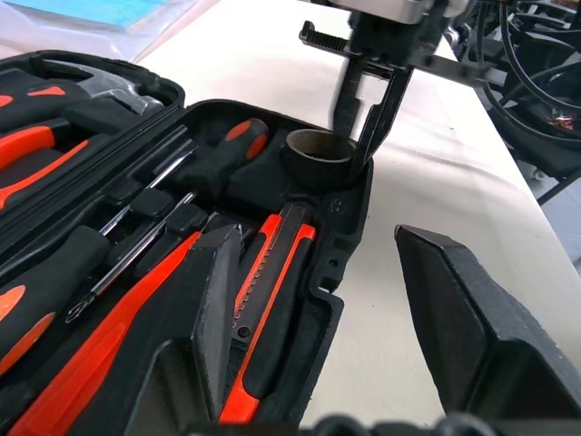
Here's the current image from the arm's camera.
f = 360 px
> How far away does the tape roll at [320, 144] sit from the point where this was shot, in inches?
about 9.6 in
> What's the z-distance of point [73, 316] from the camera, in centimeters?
about 14.0 cm
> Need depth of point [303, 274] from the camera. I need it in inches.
about 6.5 in
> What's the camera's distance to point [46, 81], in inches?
about 9.6 in
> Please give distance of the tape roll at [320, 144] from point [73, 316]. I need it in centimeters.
about 17.3 cm
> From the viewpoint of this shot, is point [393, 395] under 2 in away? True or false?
false
